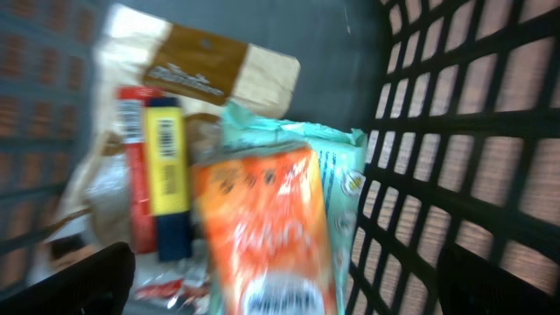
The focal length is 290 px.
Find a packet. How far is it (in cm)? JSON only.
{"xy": [259, 192], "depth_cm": 11.4}
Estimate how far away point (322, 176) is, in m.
0.136
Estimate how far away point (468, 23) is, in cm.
14.0
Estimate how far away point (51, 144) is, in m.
0.204
